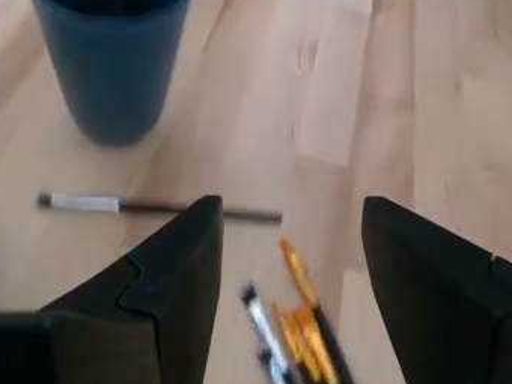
(1) Side of the dark blue cup at (112, 29) with respect to the end effector: left or right? Use a full sentence.
Solution: In this image, the dark blue cup at (112, 29) sits on the gripper's left.
(2) In the gripper frame, how far must I translate up or down so I'm aligned with the dark blue cup at (112, 29) (meters)? A rough figure will do. Use a full sentence.
Solution: In the wrist camera image, the vertical offset of the dark blue cup at (112, 29) from the gripper's pointing line is 0.02 m up.
(3) how far till the fingertips are even with the dark blue cup at (112, 29)
Measure in meters. A rough figure will do. Use a full sentence.
Solution: The dark blue cup at (112, 29) lies ahead of the gripper tips, along the gripper axis, by 0.15 m.
